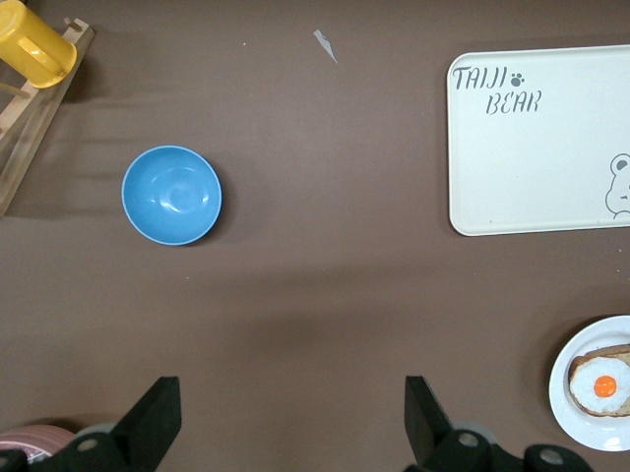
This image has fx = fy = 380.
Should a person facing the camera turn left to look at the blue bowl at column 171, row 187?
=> no
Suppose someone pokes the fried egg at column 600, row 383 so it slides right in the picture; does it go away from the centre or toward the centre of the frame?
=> away from the centre
